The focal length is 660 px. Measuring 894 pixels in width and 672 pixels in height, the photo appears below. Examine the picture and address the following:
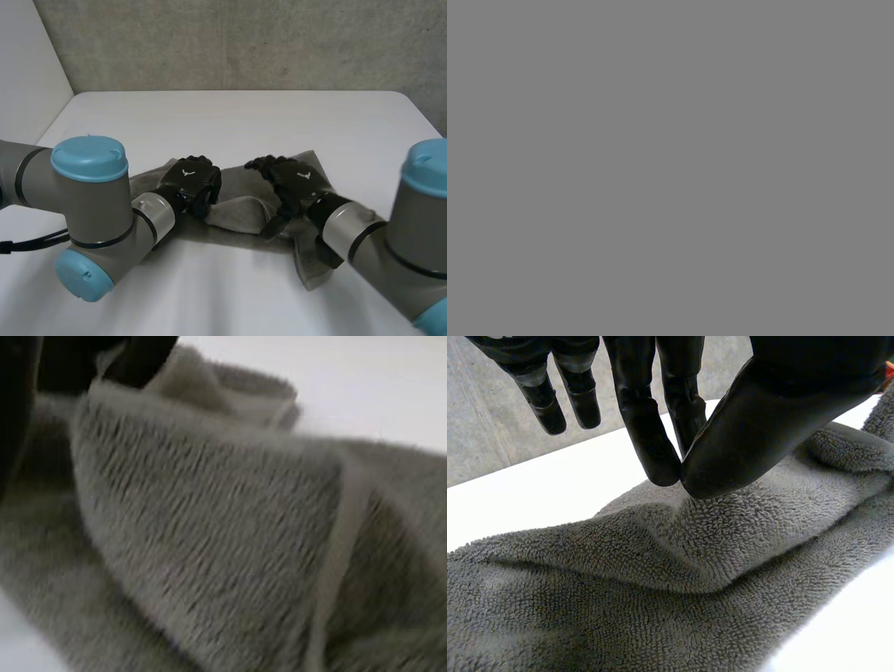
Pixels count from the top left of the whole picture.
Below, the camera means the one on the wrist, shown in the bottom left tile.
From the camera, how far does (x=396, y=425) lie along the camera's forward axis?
42.1cm

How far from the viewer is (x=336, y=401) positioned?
46.1 cm

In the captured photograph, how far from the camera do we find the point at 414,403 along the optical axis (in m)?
0.455

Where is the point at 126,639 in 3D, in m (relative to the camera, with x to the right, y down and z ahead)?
(-0.032, 0.045, 0.234)

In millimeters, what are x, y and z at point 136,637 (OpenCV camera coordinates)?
(-28, 45, 234)

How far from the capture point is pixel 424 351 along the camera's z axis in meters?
0.570

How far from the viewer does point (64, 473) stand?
32.0cm

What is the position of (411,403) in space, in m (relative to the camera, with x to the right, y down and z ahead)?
(0.135, -0.072, 0.455)

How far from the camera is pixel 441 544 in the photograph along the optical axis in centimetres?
27.2

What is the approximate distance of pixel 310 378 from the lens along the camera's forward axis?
0.507 metres

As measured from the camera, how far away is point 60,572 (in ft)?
0.889

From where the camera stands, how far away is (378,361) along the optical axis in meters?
0.543
